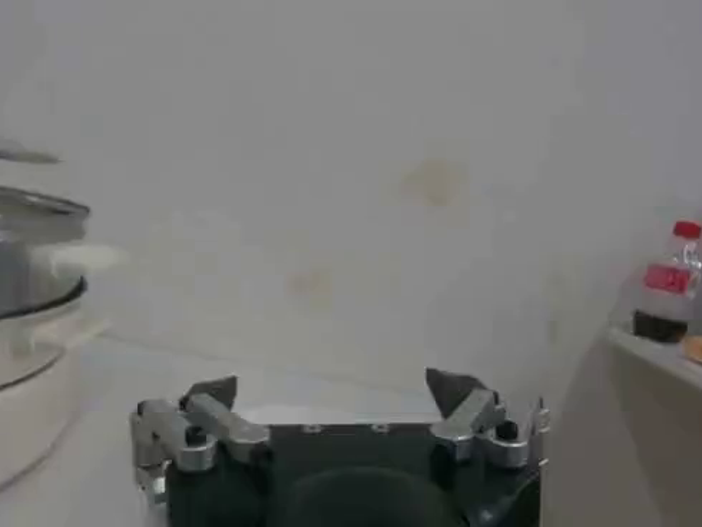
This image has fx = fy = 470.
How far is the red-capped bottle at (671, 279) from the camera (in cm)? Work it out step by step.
True size: about 16.5 cm
Opposite edges: (656, 339), (687, 221)
Size in the image = sqrt((687 - 656)^2 + (339 - 221)^2) = 122 px
Distance = focal length * true size / size in the image = 470 * 16.5 / 122 = 63.6 cm
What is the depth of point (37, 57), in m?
0.680
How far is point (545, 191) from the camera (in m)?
0.672
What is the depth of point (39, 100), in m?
0.689
